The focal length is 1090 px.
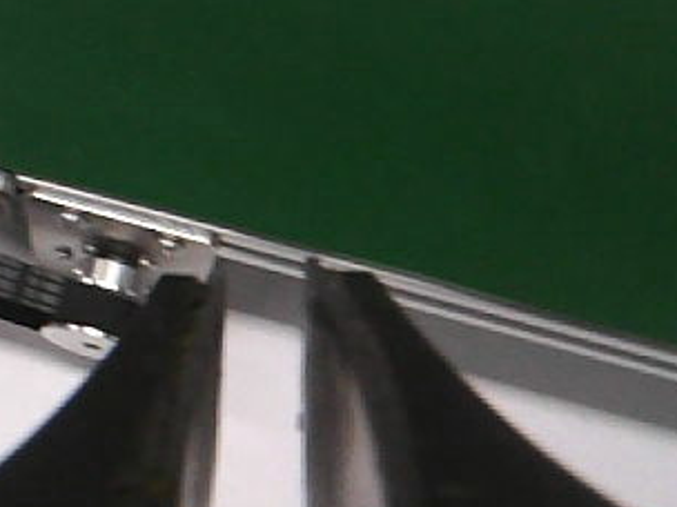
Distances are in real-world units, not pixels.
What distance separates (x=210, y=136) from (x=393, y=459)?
196 mm

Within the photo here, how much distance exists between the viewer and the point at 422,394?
0.311 ft

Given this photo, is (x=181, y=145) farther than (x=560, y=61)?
No

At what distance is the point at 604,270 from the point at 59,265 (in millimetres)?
139

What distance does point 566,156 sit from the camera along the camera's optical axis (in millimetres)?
288

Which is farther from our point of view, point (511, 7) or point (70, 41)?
point (511, 7)

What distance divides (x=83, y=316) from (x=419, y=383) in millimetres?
194

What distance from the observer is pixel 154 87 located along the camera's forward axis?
10.78 inches

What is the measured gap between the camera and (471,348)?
1.130 feet

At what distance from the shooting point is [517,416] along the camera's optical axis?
0.34 metres

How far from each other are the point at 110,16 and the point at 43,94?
0.03 metres

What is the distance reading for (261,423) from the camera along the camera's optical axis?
1.070ft

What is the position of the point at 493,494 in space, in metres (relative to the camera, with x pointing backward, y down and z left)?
(-0.078, 0.016, -0.010)

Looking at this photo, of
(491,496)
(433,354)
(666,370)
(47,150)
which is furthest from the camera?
(666,370)

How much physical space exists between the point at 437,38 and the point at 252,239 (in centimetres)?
7.6

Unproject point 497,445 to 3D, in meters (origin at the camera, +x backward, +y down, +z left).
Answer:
(-0.087, 0.014, -0.012)

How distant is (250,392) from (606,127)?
12.6cm

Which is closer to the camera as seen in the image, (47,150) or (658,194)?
(47,150)

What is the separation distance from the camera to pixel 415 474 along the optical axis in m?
0.08

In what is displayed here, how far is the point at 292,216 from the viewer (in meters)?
0.27

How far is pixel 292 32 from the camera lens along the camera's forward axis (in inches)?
11.22

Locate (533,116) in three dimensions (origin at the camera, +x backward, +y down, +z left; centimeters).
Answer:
(-29.0, -3.6, -5.1)

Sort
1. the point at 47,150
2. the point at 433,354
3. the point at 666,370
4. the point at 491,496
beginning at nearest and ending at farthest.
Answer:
1. the point at 491,496
2. the point at 433,354
3. the point at 47,150
4. the point at 666,370
